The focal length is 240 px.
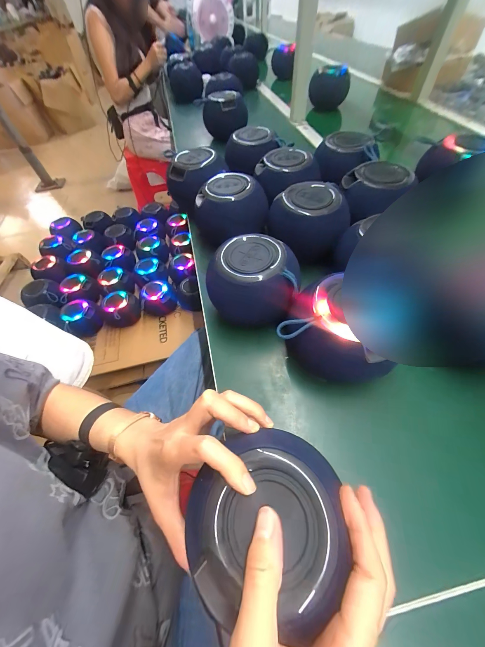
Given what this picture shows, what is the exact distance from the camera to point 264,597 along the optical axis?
13.7 centimetres

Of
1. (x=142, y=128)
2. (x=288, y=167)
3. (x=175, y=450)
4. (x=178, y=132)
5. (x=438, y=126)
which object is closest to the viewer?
(x=175, y=450)

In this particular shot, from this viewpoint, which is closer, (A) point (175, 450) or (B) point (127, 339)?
(A) point (175, 450)

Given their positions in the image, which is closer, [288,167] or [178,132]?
[288,167]

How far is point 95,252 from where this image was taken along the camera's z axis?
1.029m

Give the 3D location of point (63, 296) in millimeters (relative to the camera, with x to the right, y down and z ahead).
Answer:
(-647, -96, 868)

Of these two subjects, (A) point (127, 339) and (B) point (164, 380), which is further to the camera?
(A) point (127, 339)

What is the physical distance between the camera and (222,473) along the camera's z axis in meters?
0.176

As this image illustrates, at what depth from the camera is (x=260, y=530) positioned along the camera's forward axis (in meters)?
0.159

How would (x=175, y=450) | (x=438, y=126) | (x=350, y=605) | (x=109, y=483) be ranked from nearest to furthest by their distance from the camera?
(x=350, y=605)
(x=175, y=450)
(x=109, y=483)
(x=438, y=126)

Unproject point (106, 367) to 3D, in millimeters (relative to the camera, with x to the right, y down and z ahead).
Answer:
(-449, 146, 795)

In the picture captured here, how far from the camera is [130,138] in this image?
4.518 ft

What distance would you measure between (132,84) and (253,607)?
1.787 metres

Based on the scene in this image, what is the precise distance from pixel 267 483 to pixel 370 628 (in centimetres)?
8.4

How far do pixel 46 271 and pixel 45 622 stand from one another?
108.2 centimetres

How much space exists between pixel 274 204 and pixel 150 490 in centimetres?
43.7

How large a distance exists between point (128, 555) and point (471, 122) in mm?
1293

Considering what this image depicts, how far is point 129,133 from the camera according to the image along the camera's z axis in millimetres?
1341

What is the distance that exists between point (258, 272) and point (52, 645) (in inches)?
14.27

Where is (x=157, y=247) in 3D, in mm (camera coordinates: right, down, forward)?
(-355, -317, 1008)

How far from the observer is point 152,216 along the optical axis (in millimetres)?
1151

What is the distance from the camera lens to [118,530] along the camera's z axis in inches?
10.68

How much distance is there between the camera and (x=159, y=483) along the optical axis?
0.226 metres
